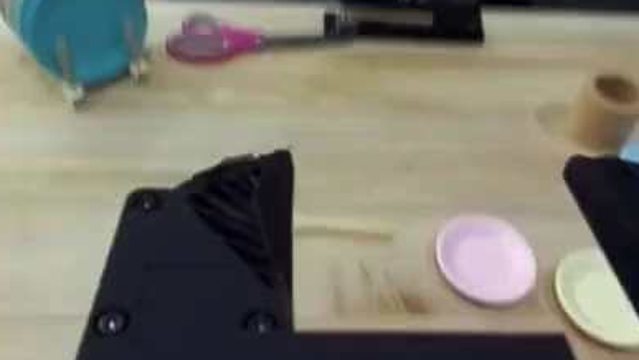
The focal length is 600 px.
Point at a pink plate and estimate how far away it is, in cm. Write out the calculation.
Location: (486, 258)
Opposite edges: (436, 260), (534, 260)
Span in the image = 534 − 436 = 98 px
Actual span ≈ 8.0 cm
Distance from the camera = focal length × actual span ÷ span in the image = 600 × 8.0 ÷ 98 = 49.0 cm
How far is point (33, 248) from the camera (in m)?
0.469
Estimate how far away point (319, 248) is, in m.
0.486
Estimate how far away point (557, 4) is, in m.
2.350
